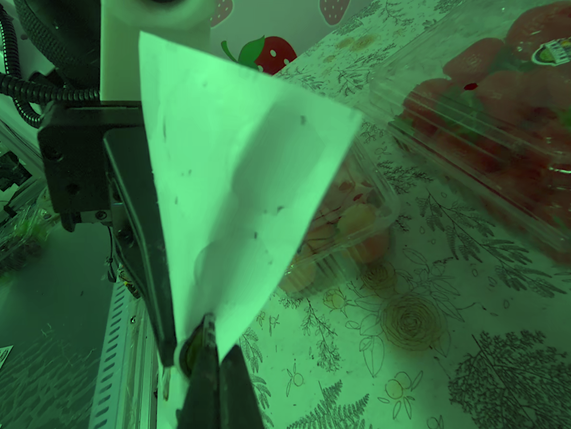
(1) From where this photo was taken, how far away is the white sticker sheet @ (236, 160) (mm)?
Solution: 63 mm
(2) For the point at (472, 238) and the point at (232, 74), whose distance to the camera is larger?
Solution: the point at (472, 238)
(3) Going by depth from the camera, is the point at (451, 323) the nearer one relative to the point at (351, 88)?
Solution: yes
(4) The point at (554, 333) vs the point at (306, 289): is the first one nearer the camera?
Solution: yes
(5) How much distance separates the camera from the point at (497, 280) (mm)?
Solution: 256 mm
